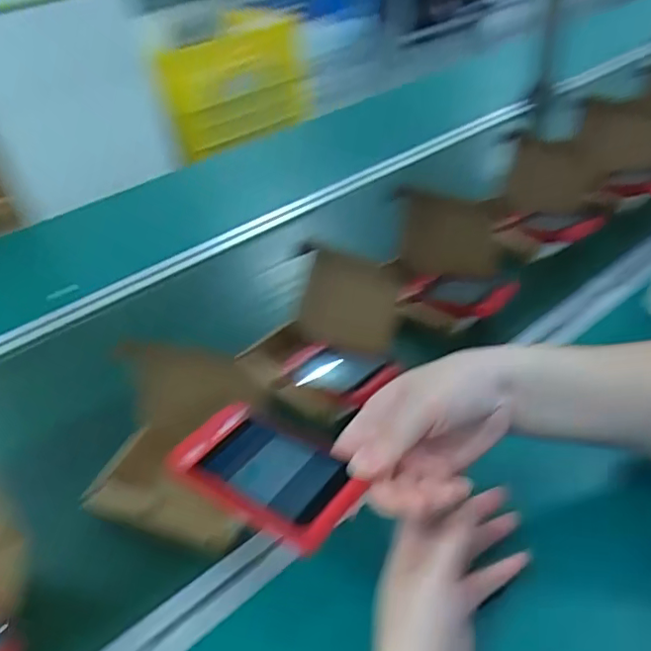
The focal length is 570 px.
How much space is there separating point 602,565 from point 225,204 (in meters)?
1.47

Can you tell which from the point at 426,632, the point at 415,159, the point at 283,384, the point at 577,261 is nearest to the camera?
the point at 426,632

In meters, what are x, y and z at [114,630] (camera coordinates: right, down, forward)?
(-0.156, 0.226, 0.423)

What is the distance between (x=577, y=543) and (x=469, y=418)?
175mm

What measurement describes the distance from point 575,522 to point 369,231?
1.283 feet

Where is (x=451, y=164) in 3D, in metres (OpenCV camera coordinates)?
(0.224, -0.286, 1.015)

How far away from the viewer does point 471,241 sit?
27.54 inches

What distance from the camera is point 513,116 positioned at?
41.08 inches

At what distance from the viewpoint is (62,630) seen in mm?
423

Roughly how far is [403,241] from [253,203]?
1.08 metres

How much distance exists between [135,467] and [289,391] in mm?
156

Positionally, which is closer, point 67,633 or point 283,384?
point 67,633

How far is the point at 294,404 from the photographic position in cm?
55.0

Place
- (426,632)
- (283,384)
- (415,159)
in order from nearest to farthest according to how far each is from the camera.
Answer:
(426,632) < (283,384) < (415,159)

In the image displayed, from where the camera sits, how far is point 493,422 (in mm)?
357

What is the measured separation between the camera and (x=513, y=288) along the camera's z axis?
579 mm

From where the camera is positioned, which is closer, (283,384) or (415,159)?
(283,384)

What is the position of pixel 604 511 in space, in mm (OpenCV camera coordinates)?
(222, 147, 454)

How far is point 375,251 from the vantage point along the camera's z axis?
715 mm

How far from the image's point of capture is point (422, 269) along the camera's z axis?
718 mm

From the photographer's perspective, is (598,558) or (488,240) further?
(488,240)

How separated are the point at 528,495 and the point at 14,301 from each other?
1.30 metres

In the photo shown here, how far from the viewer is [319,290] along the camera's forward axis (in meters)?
0.57
